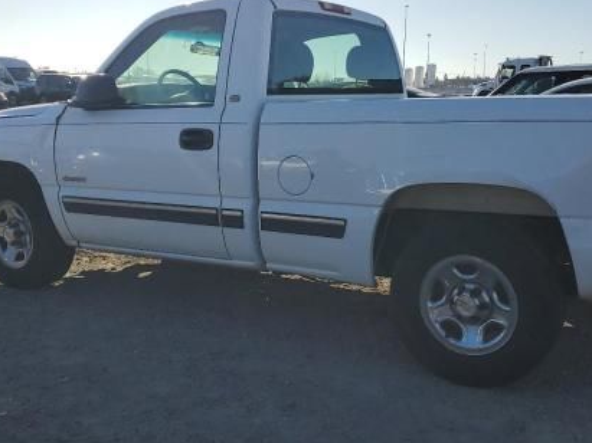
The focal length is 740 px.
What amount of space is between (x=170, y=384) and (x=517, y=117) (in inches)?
86.5

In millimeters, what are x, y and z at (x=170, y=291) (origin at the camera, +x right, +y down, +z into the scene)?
(-932, 523, 5617)

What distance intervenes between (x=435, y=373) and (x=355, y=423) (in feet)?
2.05

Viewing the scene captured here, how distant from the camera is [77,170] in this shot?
16.7ft

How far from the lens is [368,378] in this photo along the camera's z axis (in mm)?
3895

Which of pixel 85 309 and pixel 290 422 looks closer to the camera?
pixel 290 422

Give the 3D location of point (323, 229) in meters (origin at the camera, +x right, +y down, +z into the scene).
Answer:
(0.15, 0.04, 4.00)

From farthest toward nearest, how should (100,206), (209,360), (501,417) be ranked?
(100,206)
(209,360)
(501,417)

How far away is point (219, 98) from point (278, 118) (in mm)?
538

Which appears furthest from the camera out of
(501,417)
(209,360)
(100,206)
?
(100,206)

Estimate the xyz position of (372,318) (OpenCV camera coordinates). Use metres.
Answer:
(0.51, 0.65, 4.90)

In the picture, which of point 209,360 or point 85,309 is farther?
point 85,309

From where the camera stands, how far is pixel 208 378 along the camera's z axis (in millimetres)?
3943

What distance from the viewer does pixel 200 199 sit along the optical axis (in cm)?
448

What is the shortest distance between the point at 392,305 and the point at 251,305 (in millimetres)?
1583

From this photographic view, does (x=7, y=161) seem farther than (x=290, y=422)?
Yes

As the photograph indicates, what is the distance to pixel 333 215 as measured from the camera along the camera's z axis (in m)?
3.96

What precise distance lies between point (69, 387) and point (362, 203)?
1769 millimetres

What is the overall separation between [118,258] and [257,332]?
8.24ft

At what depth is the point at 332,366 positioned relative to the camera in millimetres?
4090

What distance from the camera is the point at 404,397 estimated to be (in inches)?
144

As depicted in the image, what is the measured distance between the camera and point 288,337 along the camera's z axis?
15.0 ft

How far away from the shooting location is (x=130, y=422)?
347 cm
